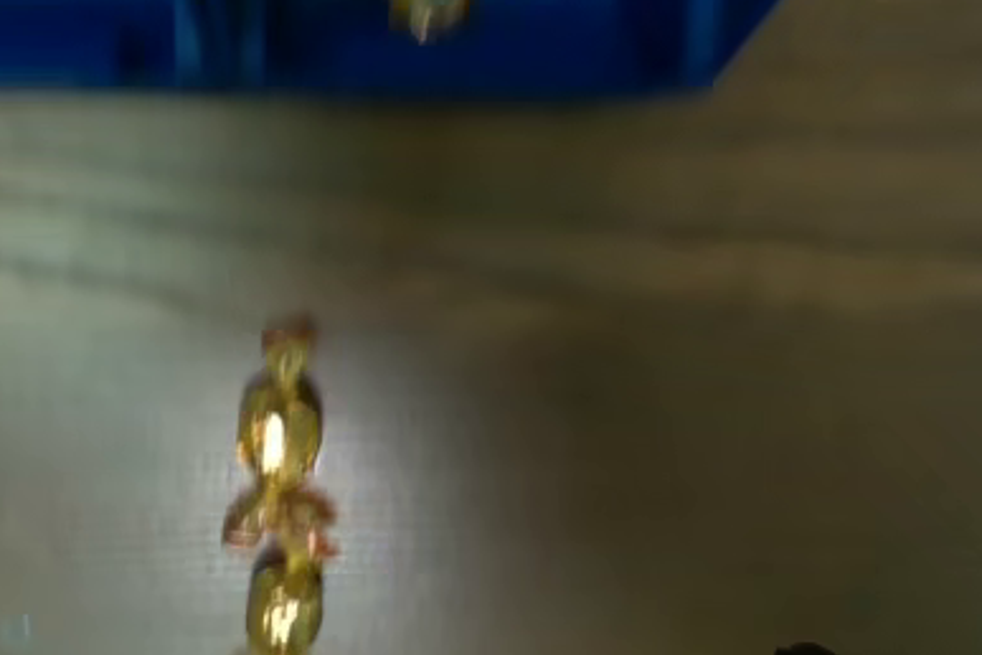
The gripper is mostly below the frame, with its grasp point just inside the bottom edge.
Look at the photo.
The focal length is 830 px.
Question: Determine the left-right offset of the gold candies @ (x=280, y=514) from the fingertips.
A: right 3cm
B: left 3cm
Answer: B: left 3cm

Question: How far away along the pointing direction is the gold candies @ (x=280, y=514) from the gripper fingertips?
A: 8cm
B: 5cm
C: 11cm
D: 16cm
Answer: C: 11cm

